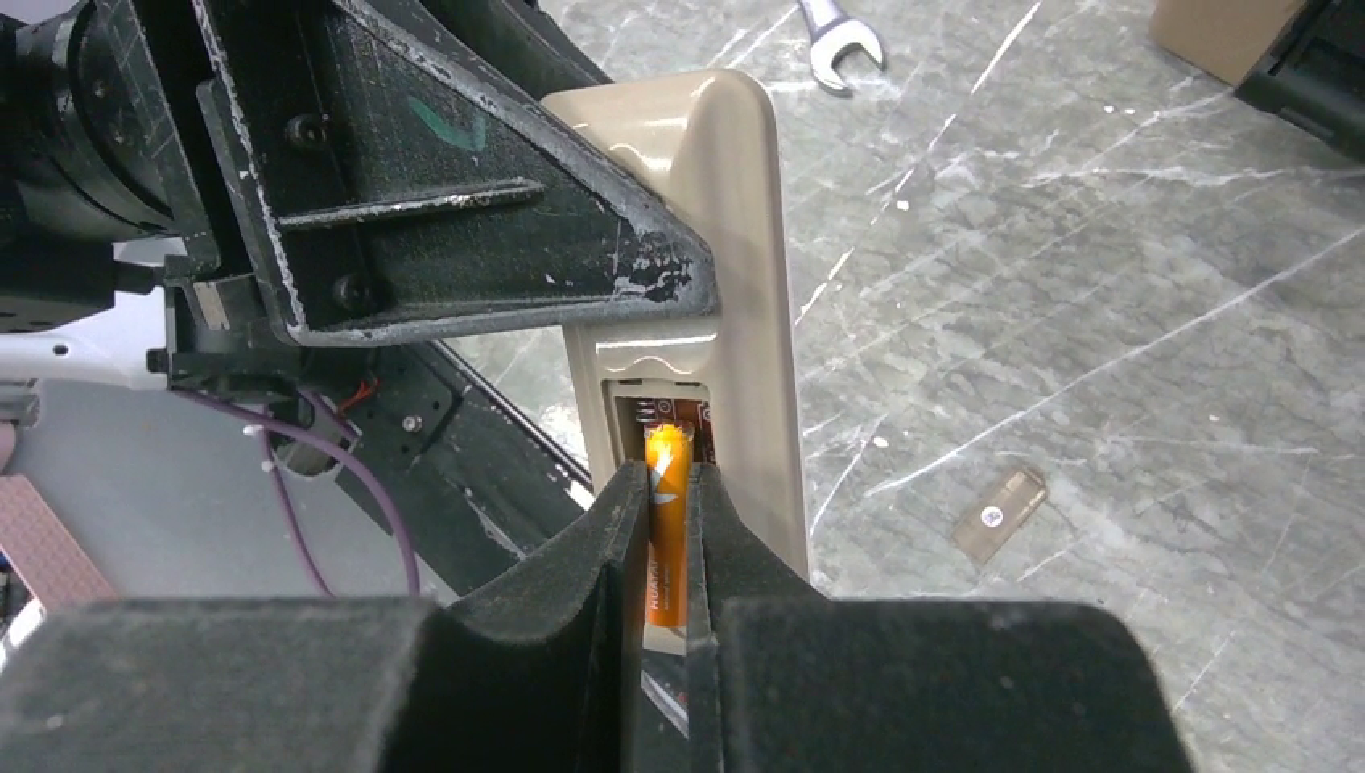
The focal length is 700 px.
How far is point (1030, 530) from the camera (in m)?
0.387
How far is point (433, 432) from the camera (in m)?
0.491
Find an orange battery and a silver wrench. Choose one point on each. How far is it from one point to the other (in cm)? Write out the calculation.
Orange battery: pixel (668, 548), depth ≈ 9.4 cm
Silver wrench: pixel (834, 36), depth ≈ 43.3 cm
Offset across the image ≈ 25.5 cm
Depth offset = 43.3 - 9.4 = 33.9 cm
Distance = √(offset across the image² + depth offset²) = √(25.5² + 33.9²) = 42.4 cm
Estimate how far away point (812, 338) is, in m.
0.429
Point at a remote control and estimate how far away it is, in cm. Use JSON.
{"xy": [741, 242], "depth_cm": 12.5}
